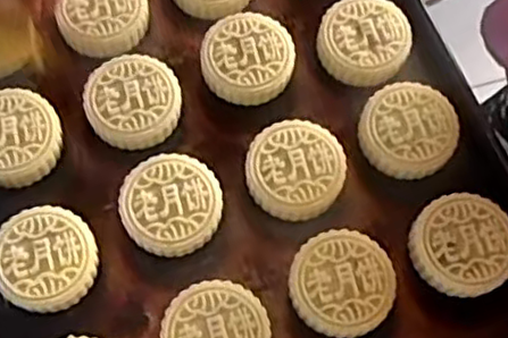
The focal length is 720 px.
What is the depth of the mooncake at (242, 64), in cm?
56.0
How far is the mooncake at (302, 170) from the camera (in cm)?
52.8
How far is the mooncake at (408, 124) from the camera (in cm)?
54.4
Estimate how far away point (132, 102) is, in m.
0.54
